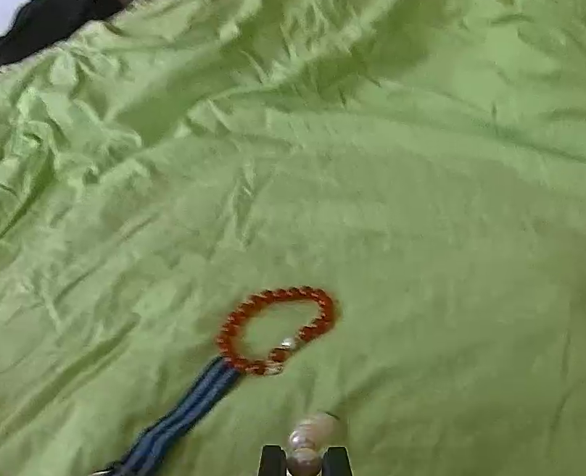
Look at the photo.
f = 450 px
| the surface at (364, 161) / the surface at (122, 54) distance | 32.5 centimetres |
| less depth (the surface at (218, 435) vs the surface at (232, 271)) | the surface at (218, 435) |
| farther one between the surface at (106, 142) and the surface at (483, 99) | the surface at (106, 142) |
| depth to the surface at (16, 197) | 51.0 centimetres |
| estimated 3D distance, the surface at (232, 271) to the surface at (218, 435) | 11.7 centimetres |
